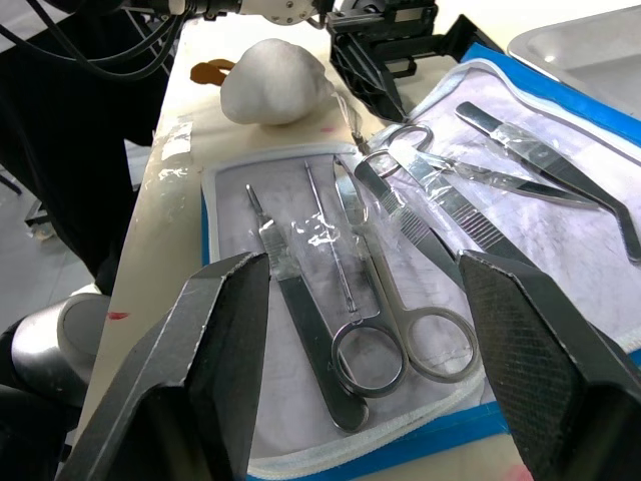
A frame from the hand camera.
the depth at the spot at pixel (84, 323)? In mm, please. It's roughly 325 mm from the lens.
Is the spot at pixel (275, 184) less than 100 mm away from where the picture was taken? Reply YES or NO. NO
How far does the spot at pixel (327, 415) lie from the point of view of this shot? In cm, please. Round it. Maybe 11 cm.
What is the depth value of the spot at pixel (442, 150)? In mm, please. Its depth is about 192 mm.
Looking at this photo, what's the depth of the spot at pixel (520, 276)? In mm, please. 72 mm, roughly.
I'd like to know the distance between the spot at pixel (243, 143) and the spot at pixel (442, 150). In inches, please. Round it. About 5 in apart.
